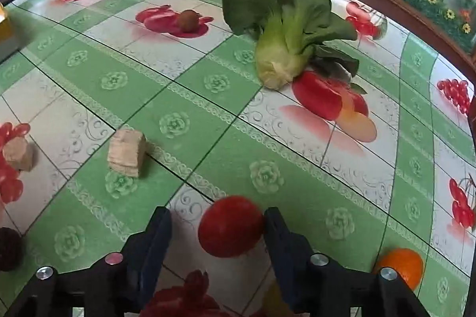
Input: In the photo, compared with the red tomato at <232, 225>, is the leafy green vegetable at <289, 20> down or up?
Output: up
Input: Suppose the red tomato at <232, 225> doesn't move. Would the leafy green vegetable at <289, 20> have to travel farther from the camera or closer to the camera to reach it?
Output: closer
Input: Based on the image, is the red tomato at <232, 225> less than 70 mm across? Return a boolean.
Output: true
